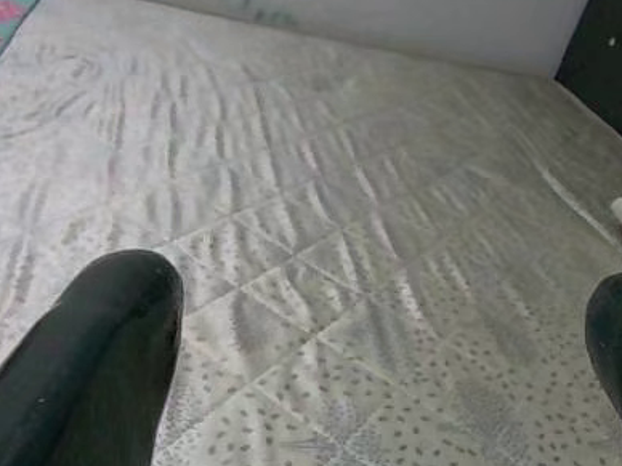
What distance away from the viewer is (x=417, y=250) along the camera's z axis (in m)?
0.818

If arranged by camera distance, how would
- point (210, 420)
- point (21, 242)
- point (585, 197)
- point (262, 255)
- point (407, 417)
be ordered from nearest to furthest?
point (210, 420), point (407, 417), point (21, 242), point (262, 255), point (585, 197)

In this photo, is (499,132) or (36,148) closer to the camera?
(36,148)

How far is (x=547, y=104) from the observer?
57.87 inches

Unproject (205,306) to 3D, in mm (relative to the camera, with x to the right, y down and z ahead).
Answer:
(-99, 72, 639)

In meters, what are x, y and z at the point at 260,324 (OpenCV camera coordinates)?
(-0.047, 0.089, 0.637)

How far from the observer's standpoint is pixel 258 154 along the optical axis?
36.37 inches

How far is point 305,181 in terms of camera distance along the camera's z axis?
89.4 centimetres

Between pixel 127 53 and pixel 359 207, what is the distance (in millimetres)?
510

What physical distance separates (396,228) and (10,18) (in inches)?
28.86

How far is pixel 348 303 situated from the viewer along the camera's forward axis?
69.4 centimetres

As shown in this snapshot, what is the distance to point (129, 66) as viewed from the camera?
3.501 ft

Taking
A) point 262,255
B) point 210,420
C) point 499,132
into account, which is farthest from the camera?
point 499,132

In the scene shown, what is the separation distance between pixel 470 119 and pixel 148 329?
125.5 cm

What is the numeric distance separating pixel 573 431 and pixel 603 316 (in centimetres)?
58.4

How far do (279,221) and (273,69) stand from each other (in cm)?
51.7

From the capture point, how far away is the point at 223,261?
70.6 centimetres

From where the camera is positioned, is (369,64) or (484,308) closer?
(484,308)

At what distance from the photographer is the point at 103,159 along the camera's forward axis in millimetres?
820

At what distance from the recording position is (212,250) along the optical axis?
718mm

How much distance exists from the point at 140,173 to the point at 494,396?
487mm

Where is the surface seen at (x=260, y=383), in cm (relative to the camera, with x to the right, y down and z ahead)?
(-4.2, 13.3, 57.4)
